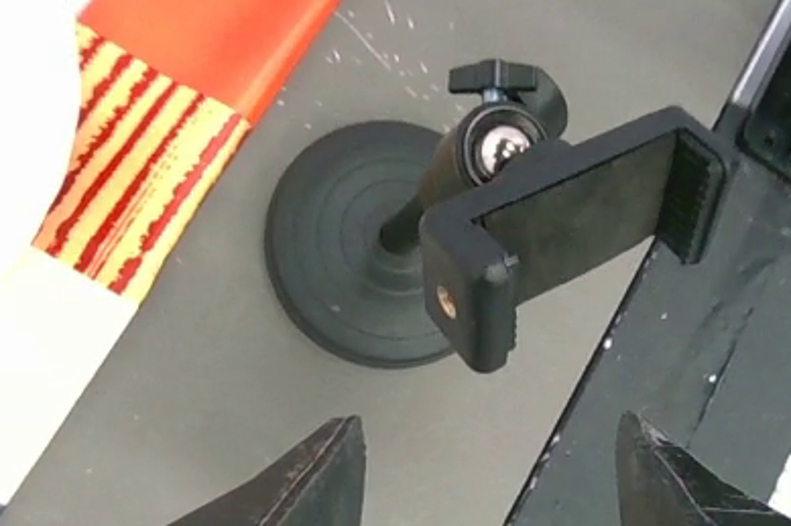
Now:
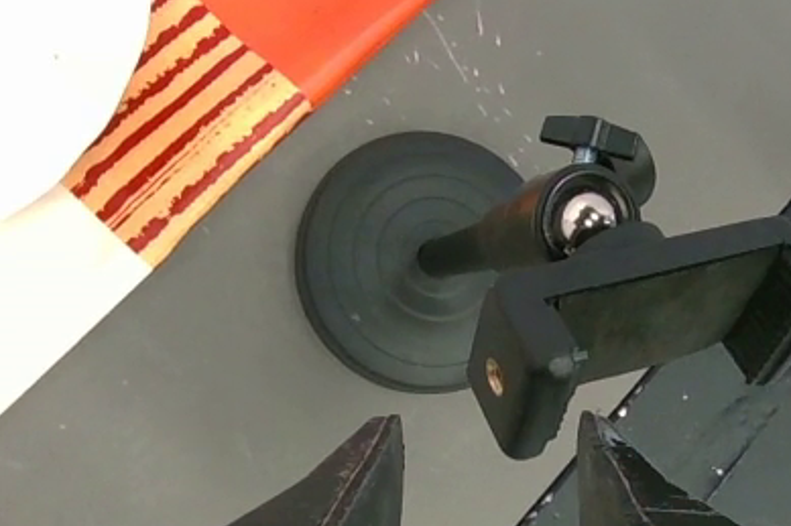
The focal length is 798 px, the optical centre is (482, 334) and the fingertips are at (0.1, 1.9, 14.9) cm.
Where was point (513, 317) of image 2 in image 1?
[446, 242]
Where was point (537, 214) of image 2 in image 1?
[458, 155]
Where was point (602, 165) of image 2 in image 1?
[511, 101]
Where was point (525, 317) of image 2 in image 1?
[457, 239]
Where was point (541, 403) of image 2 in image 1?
[491, 311]
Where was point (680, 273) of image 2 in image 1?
[589, 173]
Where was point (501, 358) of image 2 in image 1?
[447, 282]
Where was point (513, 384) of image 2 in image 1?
[461, 301]
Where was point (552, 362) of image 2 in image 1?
[487, 271]
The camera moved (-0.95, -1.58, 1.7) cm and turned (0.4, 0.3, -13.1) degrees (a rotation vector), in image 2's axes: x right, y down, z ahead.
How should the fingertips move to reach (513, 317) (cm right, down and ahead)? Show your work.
Match in image 1: (446, 242)
Lens distortion: small
Without the rotation = (446, 242) rotated by (-0.4, -0.3, 13.1) degrees = (463, 241)
Disparity in y = 241 - 317 = -76 px
Pixels from centre = 241 - 334 = -93 px
Depth = (focal length · move down - pixels from centre · move ahead) / disparity = (798 · (-1.58) - (-93) · 1.7) / (-76) = (-1260.84 - (-158.1)) / (-76) = -1102.74 / (-76) = 14.5 cm
Right of the camera = (x - centre x) · depth / focal length = (513 - 482) · 14.5 / 798 = 0.6 cm
Down from the camera = (y - centre y) · depth / focal length = (317 - 334) · 14.5 / 798 = -0.3 cm
From the fingertips = (right, down, depth) - fingertips = (0.6, -0.3, 14.5) - (0.1, 1.9, 14.9) = (0.5, -2.2, -0.4) cm
Between the fingers? maybe
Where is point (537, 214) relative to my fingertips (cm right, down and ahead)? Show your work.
Match in image 1: (458, 155)
Lens distortion: small
Without the rotation = (458, 155) rotated by (-0.4, -0.3, 13.1) degrees = (494, 160)
Disparity in y = 160 - 214 = -54 px
Pixels from centre = 160 - 334 = -174 px
Depth = (focal length · move down - pixels from centre · move ahead) / disparity = (798 · (-1.58) - (-174) · 1.7) / (-54) = (-1260.84 - (-295.8)) / (-54) = -965.04 / (-54) = 17.9 cm
Right of the camera = (x - centre x) · depth / focal length = (537 - 482) · 17.9 / 798 = 1.2 cm
Down from the camera = (y - centre y) · depth / focal length = (214 - 334) · 17.9 / 798 = -2.7 cm
From the fingertips = (right, down, depth) - fingertips = (1.2, -2.7, 17.9) - (0.1, 1.9, 14.9) = (1.1, -4.6, 3.0) cm
Between the fingers? no
